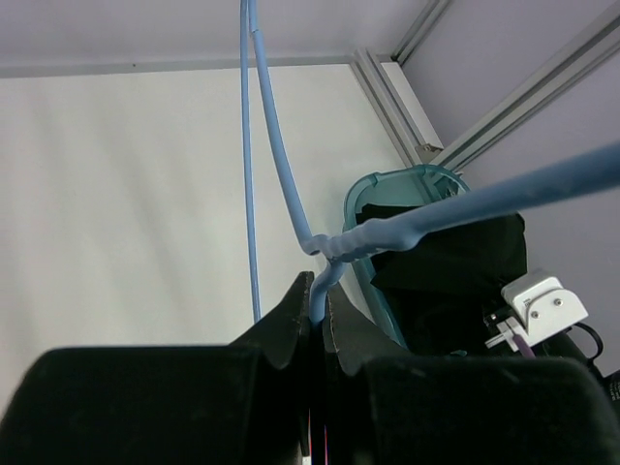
straight-line distance the spot at pixel (550, 325) to the spot at pixel (174, 203) (mm) ... 462
excess range of the spot at pixel (550, 325) relative to the spot at pixel (429, 214) (mm) ... 231
the spot at pixel (174, 203) distance from viewpoint (mm) ... 528
distance from camera to the spot at pixel (57, 47) (mm) ... 528
range to the spot at pixel (95, 255) (mm) ... 466
distance camera to the spot at pixel (418, 273) (mm) ... 462
3D distance between the spot at pixel (418, 273) and the spot at pixel (57, 47) (mm) ... 584
distance from camera to the spot at pixel (42, 105) (mm) ... 511
